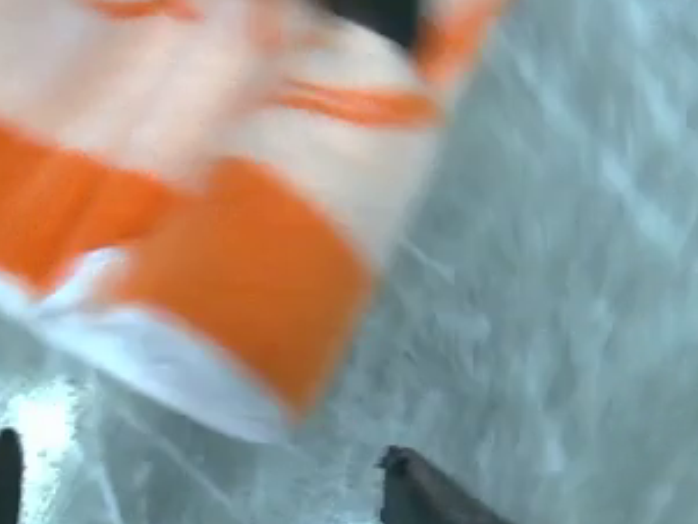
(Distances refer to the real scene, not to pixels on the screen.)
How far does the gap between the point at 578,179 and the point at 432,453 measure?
0.107 metres

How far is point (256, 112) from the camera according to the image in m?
0.245

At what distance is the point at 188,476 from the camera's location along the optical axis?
0.286 m

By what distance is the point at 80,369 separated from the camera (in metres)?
0.284

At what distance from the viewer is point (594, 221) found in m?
0.325

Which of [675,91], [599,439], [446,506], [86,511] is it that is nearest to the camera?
[446,506]

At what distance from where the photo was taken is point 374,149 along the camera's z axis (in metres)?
0.248

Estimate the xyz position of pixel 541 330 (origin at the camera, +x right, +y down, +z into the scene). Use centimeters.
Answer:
(6.4, 2.4, 31.6)

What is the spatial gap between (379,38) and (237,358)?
0.099 meters

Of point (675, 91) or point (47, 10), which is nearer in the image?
point (47, 10)

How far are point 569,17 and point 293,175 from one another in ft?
0.482

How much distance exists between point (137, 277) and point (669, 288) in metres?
0.192

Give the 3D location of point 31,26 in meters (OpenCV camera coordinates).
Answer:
(-0.103, -0.076, 0.293)

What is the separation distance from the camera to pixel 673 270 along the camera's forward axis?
328mm

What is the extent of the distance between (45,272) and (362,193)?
0.336ft

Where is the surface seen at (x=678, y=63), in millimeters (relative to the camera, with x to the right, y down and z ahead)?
(114, -68, 340)

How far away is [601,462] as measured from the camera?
0.312 metres

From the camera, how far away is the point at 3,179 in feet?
0.914

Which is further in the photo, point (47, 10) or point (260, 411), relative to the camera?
point (47, 10)

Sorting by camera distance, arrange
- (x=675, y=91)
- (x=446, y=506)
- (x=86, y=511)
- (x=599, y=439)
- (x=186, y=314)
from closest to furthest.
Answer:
(x=446, y=506) < (x=186, y=314) < (x=86, y=511) < (x=599, y=439) < (x=675, y=91)

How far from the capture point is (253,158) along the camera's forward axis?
0.236m

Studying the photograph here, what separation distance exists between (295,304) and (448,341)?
9.4 centimetres

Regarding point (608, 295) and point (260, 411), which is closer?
point (260, 411)
